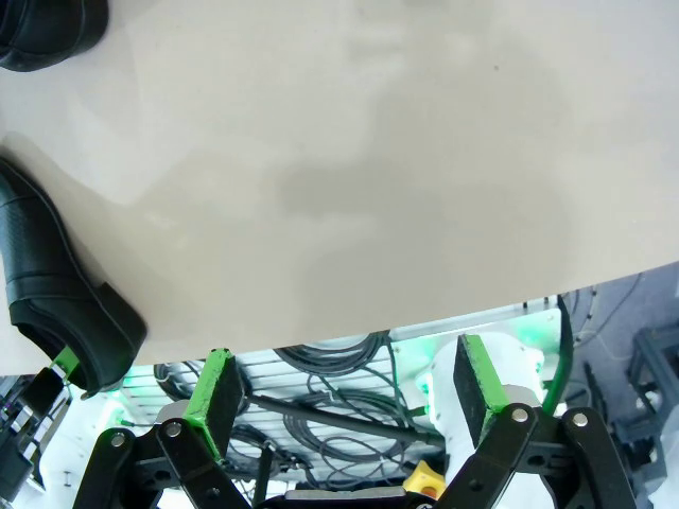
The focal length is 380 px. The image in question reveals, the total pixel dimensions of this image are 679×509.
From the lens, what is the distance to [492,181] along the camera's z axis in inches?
9.44

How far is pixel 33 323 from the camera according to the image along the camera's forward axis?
0.255 metres

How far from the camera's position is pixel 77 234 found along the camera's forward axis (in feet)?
1.025

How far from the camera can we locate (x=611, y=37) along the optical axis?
170 millimetres

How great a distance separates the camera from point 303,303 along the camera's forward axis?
31.7 centimetres

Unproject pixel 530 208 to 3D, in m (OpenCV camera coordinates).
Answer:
(0.133, -0.040, 0.246)

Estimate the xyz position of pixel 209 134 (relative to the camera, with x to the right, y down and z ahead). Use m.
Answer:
(-0.091, -0.091, 0.247)

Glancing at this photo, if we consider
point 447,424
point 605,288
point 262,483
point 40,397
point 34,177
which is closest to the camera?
point 40,397

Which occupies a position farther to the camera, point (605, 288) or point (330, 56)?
point (605, 288)

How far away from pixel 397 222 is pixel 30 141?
0.341 metres

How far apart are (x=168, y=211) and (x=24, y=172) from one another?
0.598 ft

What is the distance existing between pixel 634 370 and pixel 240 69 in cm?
206.3

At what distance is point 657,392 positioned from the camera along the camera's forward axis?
4.595 feet

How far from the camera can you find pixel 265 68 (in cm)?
21.8

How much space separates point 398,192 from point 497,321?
30.0 cm

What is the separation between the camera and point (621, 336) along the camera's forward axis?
1.400 m

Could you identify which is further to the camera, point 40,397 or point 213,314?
point 213,314

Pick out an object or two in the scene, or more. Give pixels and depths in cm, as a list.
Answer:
- gripped shoe (65,285): 28.7 cm
